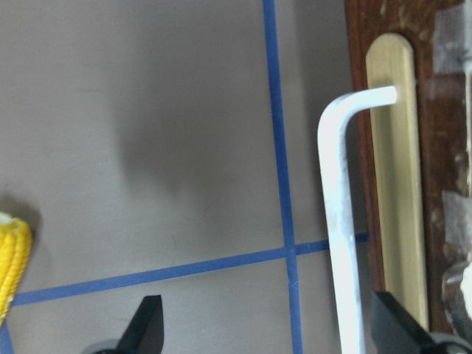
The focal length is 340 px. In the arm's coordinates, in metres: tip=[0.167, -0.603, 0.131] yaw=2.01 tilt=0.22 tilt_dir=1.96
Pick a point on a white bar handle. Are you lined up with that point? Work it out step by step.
White bar handle: at (340, 110)
Where the gripper would land: (218, 227)
Gap right in the image: about 0.030 m
Gap up in the image: about 0.087 m
Image right, in the arm's axes = (cos(yaw), sin(yaw)) = (cos(2.01), sin(2.01)) = (-0.425, 0.905)
Image up, in the arm's axes = (-sin(yaw), cos(yaw)) = (-0.905, -0.425)
Move = gap right * image right + gap up * image up = 0.030 * (-0.425, 0.905) + 0.087 * (-0.905, -0.425) = (-0.091, -0.010) m
Target = tip + move = (0.167, -0.603) + (-0.091, -0.010) = (0.076, -0.613) m
Length of the move = sqrt((-0.091)^2 + (-0.010)^2) = 0.092 m
Lined up (within 0.02 m)? 0.092 >= 0.02, so no
